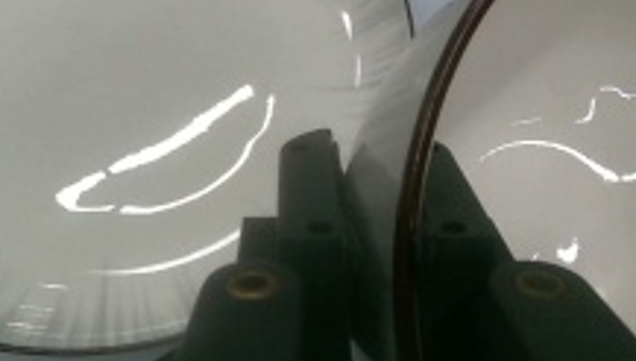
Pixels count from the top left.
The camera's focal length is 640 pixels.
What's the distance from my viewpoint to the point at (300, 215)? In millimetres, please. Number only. 83
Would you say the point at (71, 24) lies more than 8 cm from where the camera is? Yes
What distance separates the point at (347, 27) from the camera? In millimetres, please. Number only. 199
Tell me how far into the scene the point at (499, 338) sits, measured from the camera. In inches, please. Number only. 3
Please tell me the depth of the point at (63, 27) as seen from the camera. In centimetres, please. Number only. 19
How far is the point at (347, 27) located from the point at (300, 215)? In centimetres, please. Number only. 13
